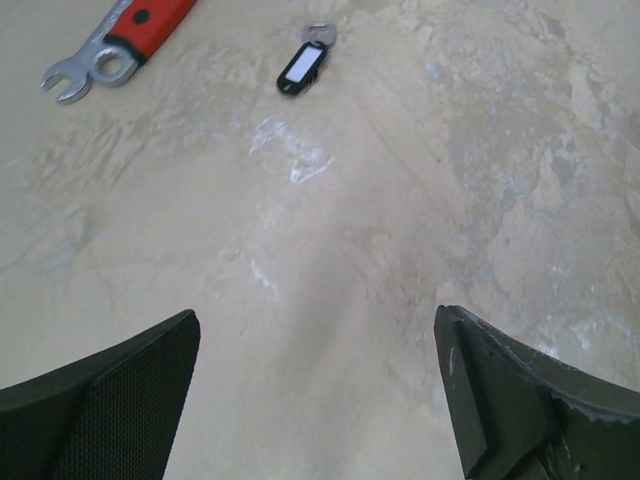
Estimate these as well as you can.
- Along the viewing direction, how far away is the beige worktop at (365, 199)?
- 0.280 metres.
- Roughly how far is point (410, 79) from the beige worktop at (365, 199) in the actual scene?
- 0.096 metres.
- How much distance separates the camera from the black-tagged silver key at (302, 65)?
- 0.305 metres.
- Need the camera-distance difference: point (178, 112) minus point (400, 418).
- 0.067 metres.
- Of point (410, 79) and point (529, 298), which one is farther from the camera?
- Point (410, 79).
